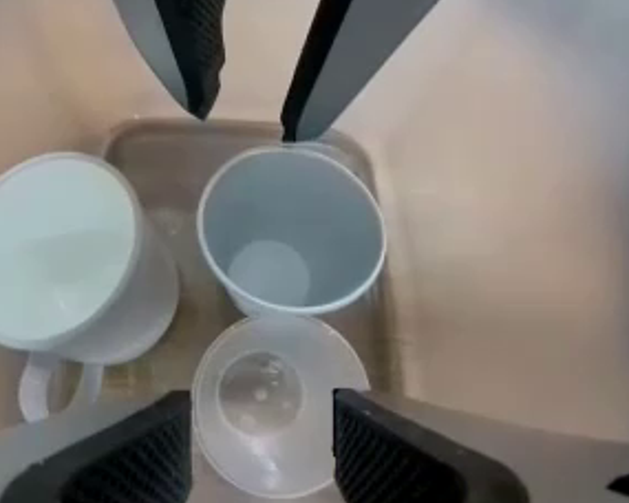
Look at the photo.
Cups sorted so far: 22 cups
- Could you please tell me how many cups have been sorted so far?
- 22 cups
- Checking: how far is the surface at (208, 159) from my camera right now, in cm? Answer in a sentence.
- Measured from the camera, the surface at (208, 159) is 24.1 centimetres away.
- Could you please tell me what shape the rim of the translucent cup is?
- Its rim is round.
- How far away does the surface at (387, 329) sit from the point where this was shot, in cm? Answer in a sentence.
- The surface at (387, 329) appears at a camera distance of 23.0 centimetres.
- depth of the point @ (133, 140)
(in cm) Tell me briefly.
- The depth of the point @ (133, 140) is 23.0 centimetres.
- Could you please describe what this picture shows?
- A white mug, a white cup and a translucent plastic cup sit on or around a brownish tray, with dark gripper fingers visible at the top and bottom edges.
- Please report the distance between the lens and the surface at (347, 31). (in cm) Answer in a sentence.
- The camera is separated from the surface at (347, 31) by 7.7 centimetres.
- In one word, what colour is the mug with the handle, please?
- White
